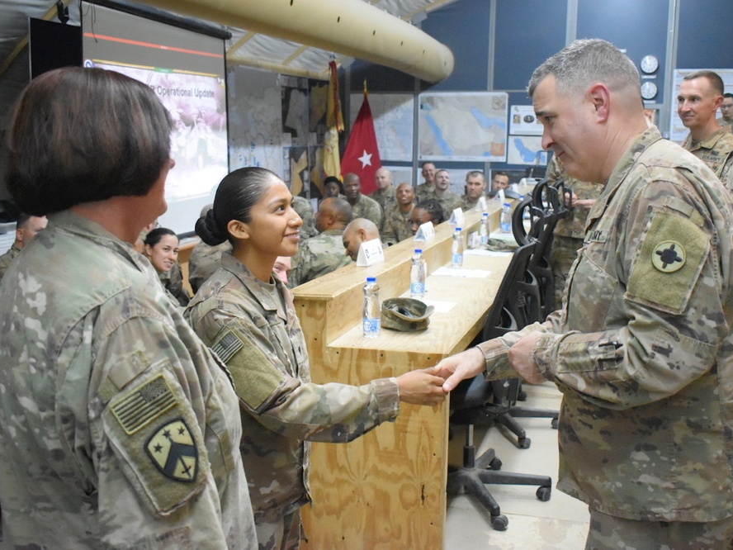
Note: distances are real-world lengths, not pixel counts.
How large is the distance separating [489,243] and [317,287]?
2819 millimetres

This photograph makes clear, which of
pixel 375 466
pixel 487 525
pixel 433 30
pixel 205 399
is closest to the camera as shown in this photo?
pixel 205 399

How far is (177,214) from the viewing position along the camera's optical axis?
617 centimetres

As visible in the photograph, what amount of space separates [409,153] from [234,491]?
10.1 metres

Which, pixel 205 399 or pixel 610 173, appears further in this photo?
pixel 610 173

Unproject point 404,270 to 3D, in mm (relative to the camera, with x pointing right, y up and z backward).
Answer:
(188, 22, -3655)

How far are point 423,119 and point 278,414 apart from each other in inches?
377

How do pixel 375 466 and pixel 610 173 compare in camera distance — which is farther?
pixel 375 466

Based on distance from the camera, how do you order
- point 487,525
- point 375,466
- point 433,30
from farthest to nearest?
point 433,30 → point 487,525 → point 375,466

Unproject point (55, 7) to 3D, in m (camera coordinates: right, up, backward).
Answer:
(-2.00, 1.72, -4.84)

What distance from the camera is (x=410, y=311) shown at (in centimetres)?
293

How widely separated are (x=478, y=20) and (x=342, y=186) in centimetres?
320

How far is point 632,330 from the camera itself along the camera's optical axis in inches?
55.3

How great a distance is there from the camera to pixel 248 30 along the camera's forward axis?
5.23 m

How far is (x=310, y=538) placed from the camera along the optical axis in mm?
2768

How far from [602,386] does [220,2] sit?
153 inches

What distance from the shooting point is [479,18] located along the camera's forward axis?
34.2ft

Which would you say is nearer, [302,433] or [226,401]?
[226,401]

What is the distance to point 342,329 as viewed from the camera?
9.24 feet

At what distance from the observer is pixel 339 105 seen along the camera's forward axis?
10.3 meters

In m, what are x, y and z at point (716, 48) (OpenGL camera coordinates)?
(4.46, 2.89, -9.52)

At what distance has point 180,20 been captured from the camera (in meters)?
6.01

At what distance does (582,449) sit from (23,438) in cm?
113
